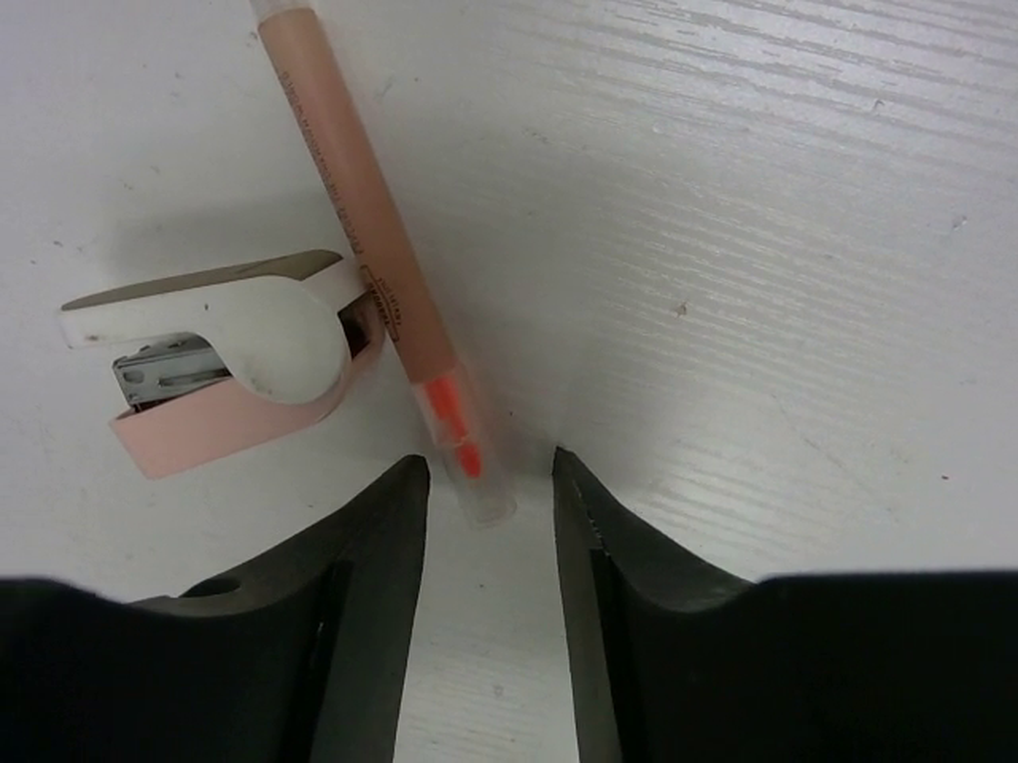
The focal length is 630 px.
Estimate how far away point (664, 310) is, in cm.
13.7
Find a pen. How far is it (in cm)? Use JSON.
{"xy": [295, 40], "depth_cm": 12.2}
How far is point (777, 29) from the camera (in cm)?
11.6
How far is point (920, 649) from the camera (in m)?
0.031
